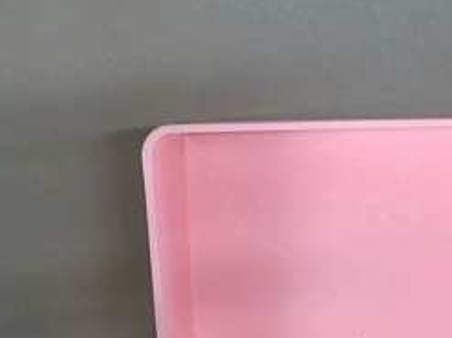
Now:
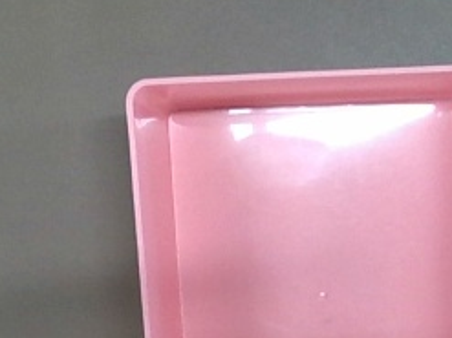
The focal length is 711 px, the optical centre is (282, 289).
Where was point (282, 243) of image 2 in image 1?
[318, 284]
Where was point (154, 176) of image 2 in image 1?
[175, 225]
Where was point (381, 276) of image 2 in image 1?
[428, 322]
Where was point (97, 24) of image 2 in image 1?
[100, 18]
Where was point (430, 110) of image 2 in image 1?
out of view
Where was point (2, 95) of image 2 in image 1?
out of view
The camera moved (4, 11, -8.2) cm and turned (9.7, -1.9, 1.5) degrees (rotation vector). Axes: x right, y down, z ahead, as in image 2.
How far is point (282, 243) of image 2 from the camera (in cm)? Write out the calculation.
In image 1: (318, 284)
Lens distortion: small
Corrected for the turn = (318, 284) rotated by (-9.7, 1.9, -1.5) degrees = (344, 404)
Shift in y = 404 − 243 = 161 px
Pixels from centre = 404 − 289 = 115 px
Depth = (focal length × move down − pixels from centre × move ahead) ÷ shift = (711 × 11 − 115 × (-8.2)) ÷ 161 = (7821 − (-943)) ÷ 161 = 8764 ÷ 161 = 54.4 cm
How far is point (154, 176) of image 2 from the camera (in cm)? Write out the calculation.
In image 1: (175, 225)
Lens distortion: small
Corrected for the turn = (175, 225) rotated by (-9.7, 1.9, -1.5) degrees = (199, 348)
Shift in y = 348 − 176 = 172 px
Pixels from centre = 348 − 289 = 59 px
Depth = (focal length × move down − pixels from centre × move ahead) ÷ shift = (711 × 11 − 59 × (-8.2)) ÷ 172 = (7821 − (-483.8)) ÷ 172 = 8304.8 ÷ 172 = 48.3 cm
